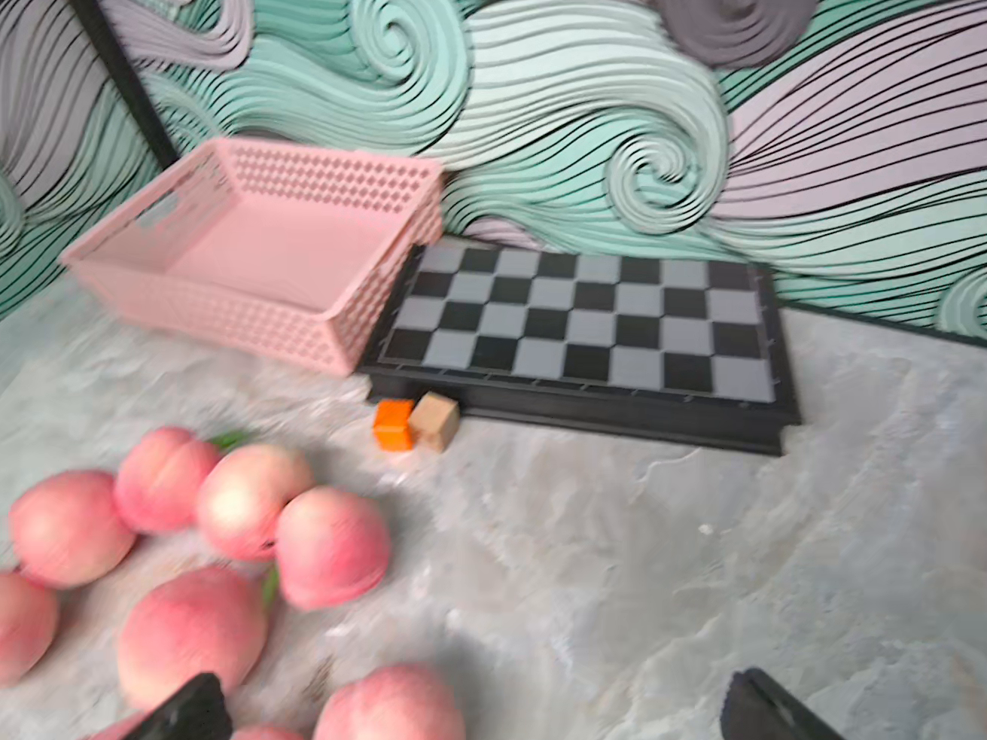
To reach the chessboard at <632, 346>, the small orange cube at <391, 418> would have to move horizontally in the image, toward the right.
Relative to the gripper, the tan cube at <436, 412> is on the left.
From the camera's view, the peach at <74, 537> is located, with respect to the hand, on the left.
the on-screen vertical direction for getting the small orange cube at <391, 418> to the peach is down
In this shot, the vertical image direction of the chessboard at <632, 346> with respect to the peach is up.
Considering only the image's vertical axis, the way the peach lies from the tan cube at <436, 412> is down.
